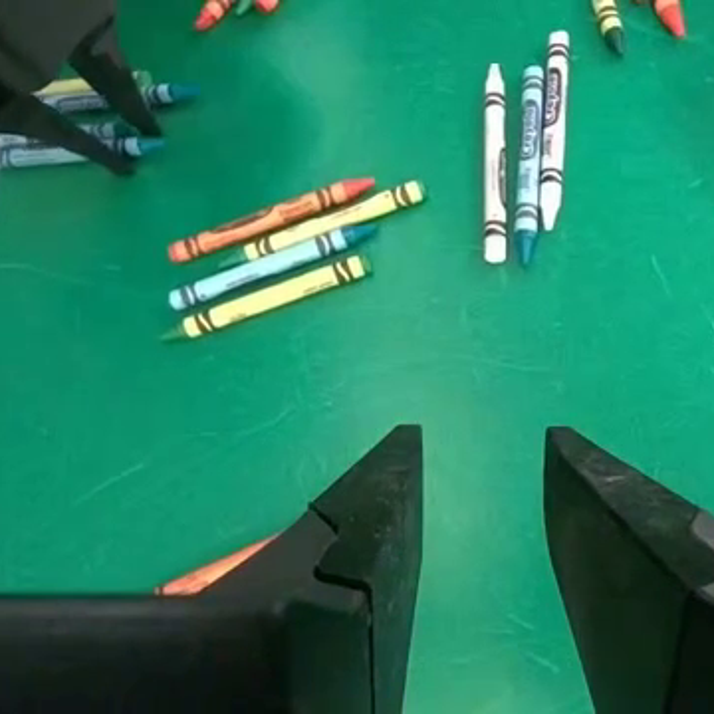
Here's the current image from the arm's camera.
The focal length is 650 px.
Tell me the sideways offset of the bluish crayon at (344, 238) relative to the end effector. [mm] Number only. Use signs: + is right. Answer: -48
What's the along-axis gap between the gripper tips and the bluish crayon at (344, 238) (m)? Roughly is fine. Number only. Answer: 0.17
